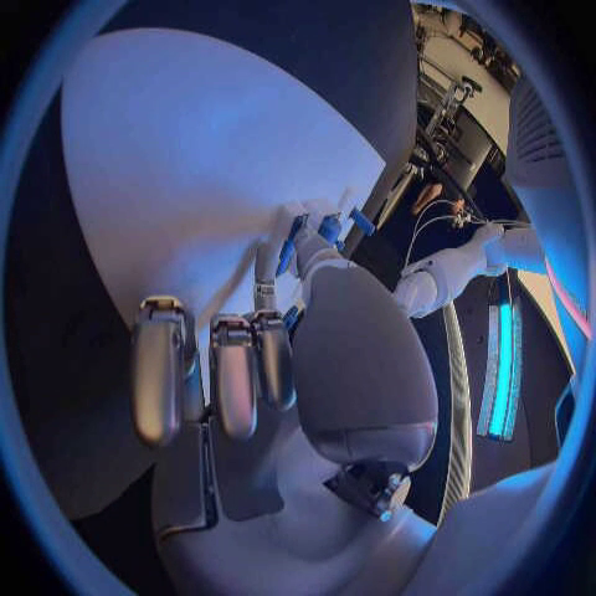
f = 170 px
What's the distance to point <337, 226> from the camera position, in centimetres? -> 14.9 cm.
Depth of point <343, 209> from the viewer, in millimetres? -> 208 mm.
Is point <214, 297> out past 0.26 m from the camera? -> No.
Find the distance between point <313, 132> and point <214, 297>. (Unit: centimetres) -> 11.4 cm.
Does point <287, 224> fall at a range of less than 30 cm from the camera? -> Yes.
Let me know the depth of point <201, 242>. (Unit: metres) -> 0.079 m.
